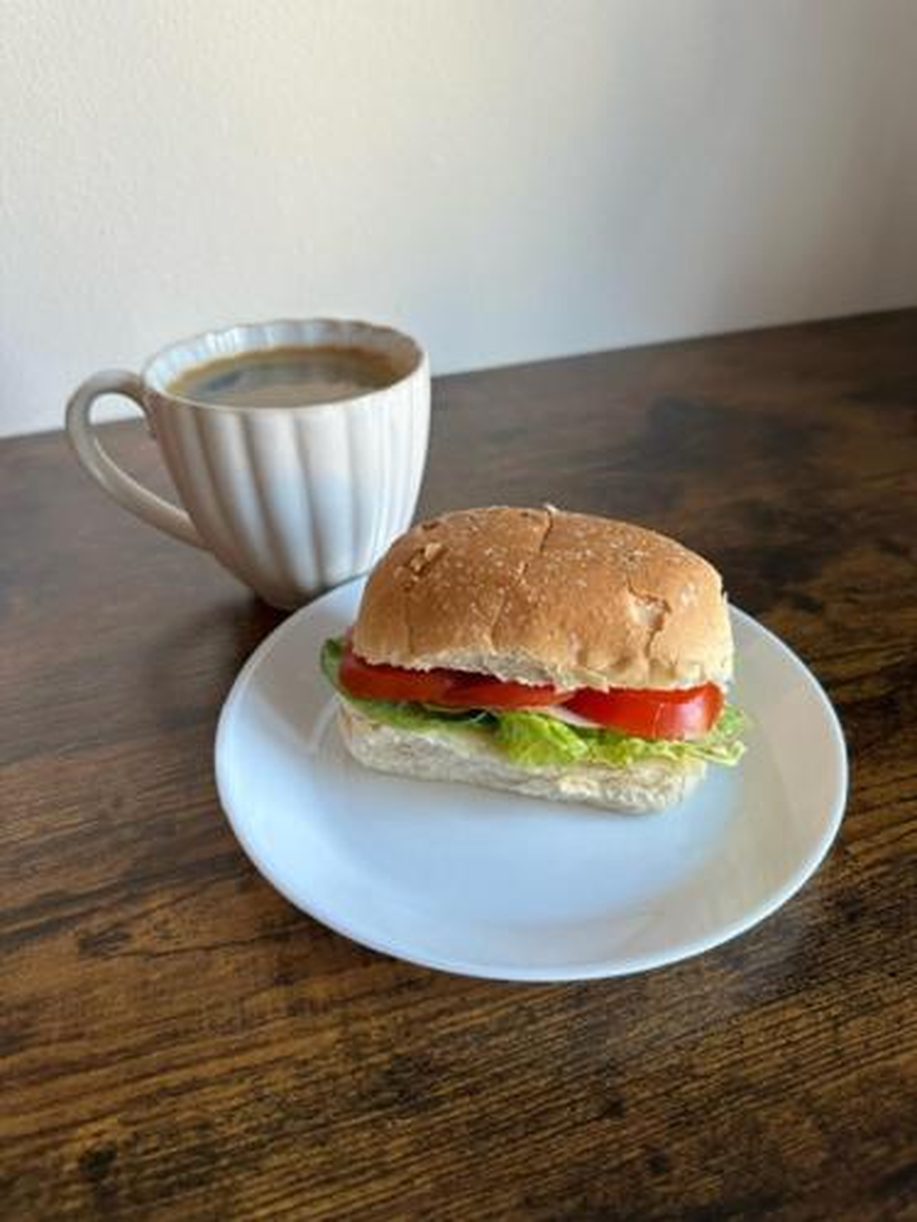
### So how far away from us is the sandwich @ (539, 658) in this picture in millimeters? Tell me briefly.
Somewhere near 409mm.

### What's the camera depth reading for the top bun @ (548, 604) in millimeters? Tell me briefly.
412mm.

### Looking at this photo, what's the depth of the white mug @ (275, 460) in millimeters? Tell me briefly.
Estimated at 449mm.

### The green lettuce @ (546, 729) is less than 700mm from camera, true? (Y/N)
Y.

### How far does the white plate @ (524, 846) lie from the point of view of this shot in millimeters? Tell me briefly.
Roughly 407mm.

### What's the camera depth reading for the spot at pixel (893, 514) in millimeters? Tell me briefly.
Around 578mm.

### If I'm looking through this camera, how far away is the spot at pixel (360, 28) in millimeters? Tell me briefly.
About 626mm.

